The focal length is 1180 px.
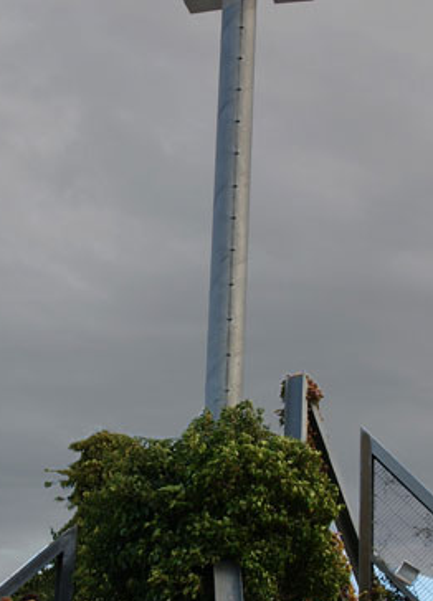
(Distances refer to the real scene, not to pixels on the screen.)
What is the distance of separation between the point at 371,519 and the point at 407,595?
5.33ft

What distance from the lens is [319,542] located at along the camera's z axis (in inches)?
686

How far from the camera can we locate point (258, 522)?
1701cm

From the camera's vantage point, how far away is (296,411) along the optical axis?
2117 cm

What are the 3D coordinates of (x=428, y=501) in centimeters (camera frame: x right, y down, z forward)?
(329, 312, 1805)

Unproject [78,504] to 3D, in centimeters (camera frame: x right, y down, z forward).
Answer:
(-296, 438, 2513)

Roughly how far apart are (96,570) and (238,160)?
11412 mm

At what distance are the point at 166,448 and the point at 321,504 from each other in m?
2.56

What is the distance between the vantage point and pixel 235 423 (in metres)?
18.4

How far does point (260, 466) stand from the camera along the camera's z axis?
17.2m

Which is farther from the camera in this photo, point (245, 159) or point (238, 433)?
point (245, 159)

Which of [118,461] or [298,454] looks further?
[118,461]

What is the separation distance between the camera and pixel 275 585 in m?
16.9

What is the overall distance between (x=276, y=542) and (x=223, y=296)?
9013mm

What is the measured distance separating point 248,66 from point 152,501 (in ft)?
43.1

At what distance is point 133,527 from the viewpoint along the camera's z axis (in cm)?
1743

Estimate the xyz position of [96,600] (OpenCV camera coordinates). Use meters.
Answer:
(-1.82, 4.56, 17.70)

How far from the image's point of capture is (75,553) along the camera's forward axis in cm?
1702

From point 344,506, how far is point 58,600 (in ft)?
19.7

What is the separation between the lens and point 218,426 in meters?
18.3

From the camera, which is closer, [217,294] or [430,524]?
[430,524]
